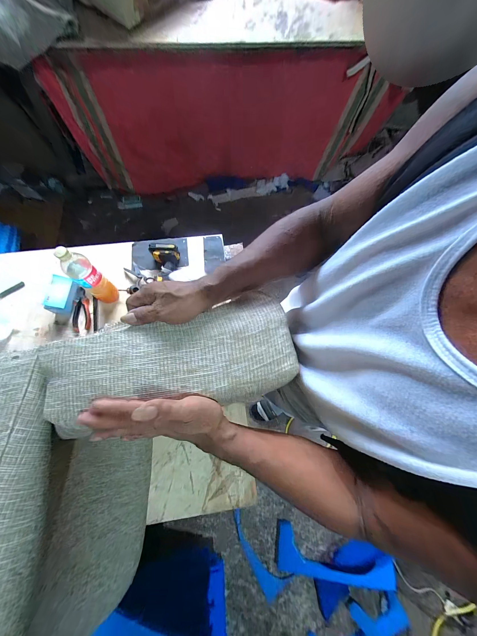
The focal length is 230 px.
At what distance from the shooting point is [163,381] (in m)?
0.301

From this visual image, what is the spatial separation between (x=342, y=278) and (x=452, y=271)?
0.119 metres

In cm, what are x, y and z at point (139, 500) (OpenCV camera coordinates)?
(-25.6, 47.3, 58.7)

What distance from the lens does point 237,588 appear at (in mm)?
956

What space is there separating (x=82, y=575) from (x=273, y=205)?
1793 mm

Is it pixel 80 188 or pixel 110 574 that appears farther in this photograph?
pixel 80 188

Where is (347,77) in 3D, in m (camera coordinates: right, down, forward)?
(0.505, -1.114, 1.050)

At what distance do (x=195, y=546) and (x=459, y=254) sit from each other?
1.369m

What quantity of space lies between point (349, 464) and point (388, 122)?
1862 millimetres

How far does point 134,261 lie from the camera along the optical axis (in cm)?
90.3

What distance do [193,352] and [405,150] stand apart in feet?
1.037

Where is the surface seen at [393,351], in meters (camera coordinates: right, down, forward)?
(0.135, 0.029, 0.197)

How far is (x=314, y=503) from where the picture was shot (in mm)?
279

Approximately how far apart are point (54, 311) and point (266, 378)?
83.6 centimetres

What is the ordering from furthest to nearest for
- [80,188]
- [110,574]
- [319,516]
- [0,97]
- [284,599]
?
[80,188], [0,97], [284,599], [110,574], [319,516]

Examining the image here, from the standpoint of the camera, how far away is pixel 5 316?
31.56 inches

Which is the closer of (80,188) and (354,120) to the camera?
(354,120)

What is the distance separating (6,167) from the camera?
1.479 m

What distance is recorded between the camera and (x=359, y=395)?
0.233 meters

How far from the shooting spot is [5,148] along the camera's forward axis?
1397mm

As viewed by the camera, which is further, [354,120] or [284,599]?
[354,120]

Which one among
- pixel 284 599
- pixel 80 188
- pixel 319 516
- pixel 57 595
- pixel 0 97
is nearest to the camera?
pixel 319 516

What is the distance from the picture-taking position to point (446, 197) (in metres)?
0.172
